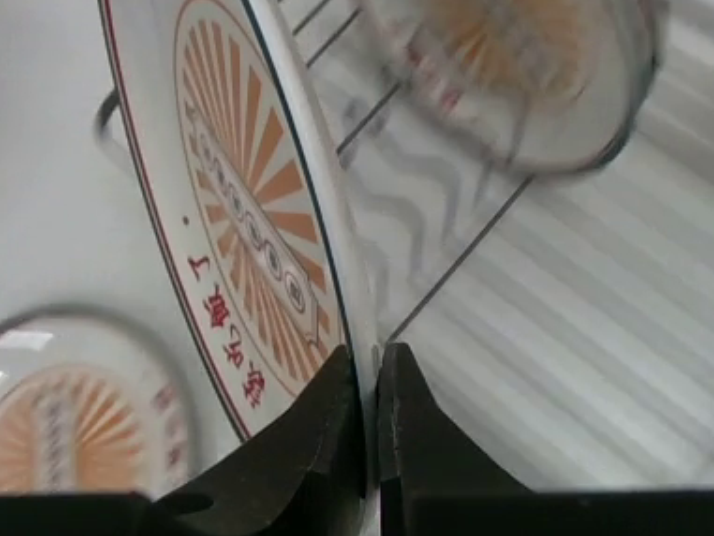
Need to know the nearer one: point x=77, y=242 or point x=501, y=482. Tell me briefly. Of point x=501, y=482 and point x=77, y=242, the one nearer the lens is point x=501, y=482.
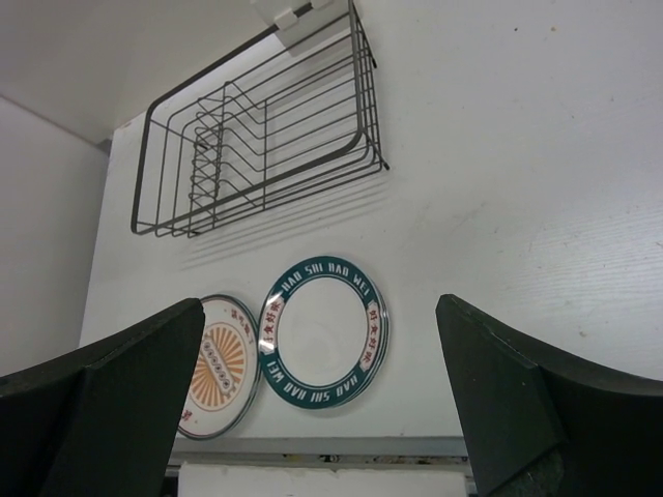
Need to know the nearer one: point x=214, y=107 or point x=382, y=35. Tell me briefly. Of point x=382, y=35 and point x=214, y=107, the one nearer the lens is point x=382, y=35.
